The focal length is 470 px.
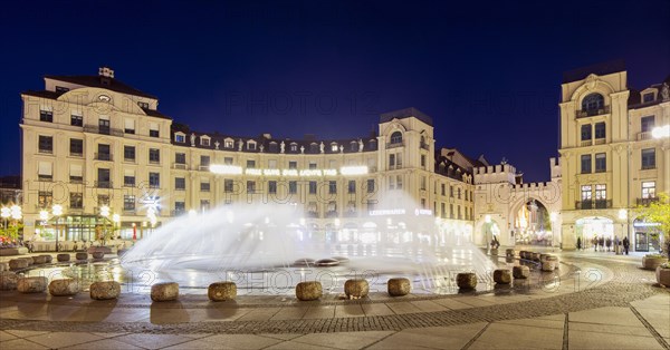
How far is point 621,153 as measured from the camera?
52125mm

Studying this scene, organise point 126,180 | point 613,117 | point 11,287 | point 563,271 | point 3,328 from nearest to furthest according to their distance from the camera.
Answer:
point 3,328 → point 11,287 → point 563,271 → point 613,117 → point 126,180

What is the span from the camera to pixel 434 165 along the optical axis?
254 ft

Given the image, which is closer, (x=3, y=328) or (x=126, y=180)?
(x=3, y=328)

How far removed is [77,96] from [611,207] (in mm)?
67017

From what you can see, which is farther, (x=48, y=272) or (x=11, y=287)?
(x=48, y=272)

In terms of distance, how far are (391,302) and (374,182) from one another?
61338 mm

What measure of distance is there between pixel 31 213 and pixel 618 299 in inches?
2488

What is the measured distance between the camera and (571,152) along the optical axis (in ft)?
184

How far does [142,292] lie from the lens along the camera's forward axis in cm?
1631

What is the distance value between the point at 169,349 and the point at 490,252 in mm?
38741

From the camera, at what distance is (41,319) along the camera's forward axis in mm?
11555

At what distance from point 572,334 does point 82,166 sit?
6500 cm

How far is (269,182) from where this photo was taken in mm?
76500

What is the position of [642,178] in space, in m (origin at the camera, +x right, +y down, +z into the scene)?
(33.65, 0.43, 50.94)

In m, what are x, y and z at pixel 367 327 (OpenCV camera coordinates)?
(0.75, 3.49, 10.66)

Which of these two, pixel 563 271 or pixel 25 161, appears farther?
pixel 25 161

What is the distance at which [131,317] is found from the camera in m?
11.8

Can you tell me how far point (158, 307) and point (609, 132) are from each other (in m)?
54.8

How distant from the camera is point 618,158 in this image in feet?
172

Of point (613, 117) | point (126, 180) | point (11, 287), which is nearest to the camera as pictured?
point (11, 287)

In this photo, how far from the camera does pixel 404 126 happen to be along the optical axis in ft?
231

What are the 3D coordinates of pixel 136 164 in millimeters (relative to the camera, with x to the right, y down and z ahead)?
(-28065, -1502, 65938)
